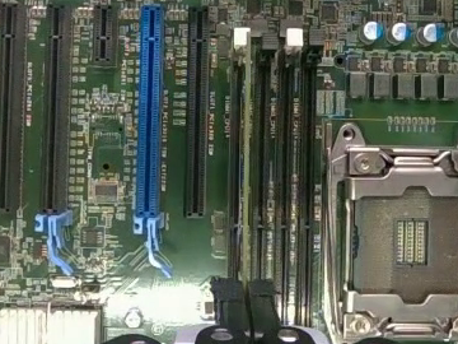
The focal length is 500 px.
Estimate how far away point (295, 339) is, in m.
0.100
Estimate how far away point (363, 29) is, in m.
0.218
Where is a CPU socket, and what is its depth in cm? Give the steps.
Location: (411, 255)
Endpoints: (414, 338), (419, 147)
Size in pixels = sqrt((419 - 414)^2 + (338 - 147)^2) = 191 px
Physical size: about 8.3 cm
Distance from the camera = focal length * physical size / size in pixels = 500 * 8.3 / 191 = 21.7 cm
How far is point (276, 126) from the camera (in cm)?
22.0
